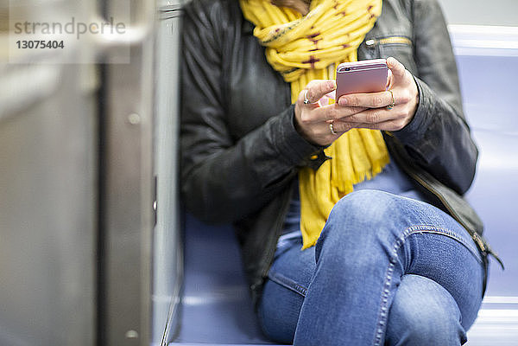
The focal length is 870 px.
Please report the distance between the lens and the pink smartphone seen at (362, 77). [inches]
44.0 in
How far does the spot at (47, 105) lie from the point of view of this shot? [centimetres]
95.2 cm
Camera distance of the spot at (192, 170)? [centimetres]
137.7 cm
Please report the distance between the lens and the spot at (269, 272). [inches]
50.5 in
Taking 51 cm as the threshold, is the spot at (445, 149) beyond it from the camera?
Yes
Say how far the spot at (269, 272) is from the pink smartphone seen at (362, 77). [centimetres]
33.6 cm
